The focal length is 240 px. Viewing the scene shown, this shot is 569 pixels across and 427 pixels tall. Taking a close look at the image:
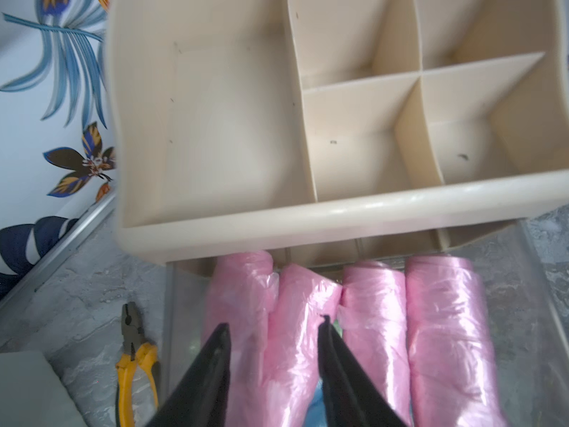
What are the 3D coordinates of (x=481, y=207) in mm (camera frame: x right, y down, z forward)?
(75, -2, 94)

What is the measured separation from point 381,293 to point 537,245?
0.341 m

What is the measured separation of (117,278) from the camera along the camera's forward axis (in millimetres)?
353

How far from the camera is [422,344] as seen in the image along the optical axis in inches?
5.41

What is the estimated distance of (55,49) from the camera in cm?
27.7

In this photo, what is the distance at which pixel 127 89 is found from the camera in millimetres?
113

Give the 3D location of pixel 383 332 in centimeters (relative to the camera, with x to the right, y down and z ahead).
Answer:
(5.3, 6.0, 13.4)

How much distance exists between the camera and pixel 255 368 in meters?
0.126

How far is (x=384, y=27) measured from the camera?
124 millimetres

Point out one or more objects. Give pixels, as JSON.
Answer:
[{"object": "open clear drawer", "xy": [169, 314]}]

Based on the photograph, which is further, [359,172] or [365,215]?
[359,172]

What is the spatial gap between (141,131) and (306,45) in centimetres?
10.0

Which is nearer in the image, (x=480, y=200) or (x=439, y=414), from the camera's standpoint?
(x=480, y=200)

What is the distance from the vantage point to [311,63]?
0.141 metres

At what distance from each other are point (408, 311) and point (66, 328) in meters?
0.438

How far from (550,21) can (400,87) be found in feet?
0.213

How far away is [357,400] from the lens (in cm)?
6.4

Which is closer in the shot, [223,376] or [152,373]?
[223,376]
